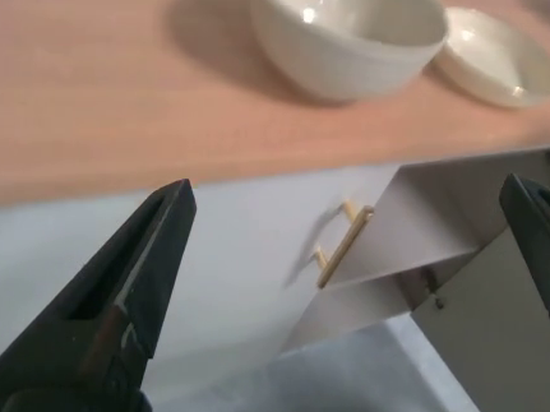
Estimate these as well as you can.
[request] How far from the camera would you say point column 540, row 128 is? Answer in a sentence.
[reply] In this image, the depth of point column 540, row 128 is roughly 0.374 m.
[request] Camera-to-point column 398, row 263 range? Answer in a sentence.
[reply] The distance between the lens and point column 398, row 263 is 0.695 m.
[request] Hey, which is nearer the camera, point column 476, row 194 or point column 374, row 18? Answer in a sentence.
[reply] Between point column 476, row 194 and point column 374, row 18, the one closer to the camera is point column 374, row 18.
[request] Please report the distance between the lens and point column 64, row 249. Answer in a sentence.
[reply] The range from the camera to point column 64, row 249 is 0.300 m.
